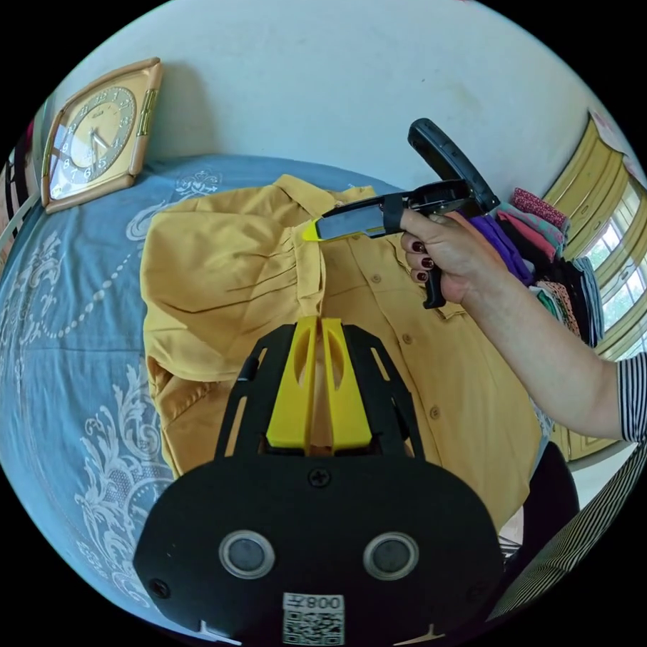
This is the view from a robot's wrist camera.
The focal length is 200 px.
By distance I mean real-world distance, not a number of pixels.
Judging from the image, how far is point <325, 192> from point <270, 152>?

37.0 centimeters

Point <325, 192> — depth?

39.9 centimeters

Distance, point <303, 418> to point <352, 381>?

2.6 centimeters

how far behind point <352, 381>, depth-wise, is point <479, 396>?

21.6 centimeters

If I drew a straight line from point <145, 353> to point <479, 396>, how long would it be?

53.5 centimeters

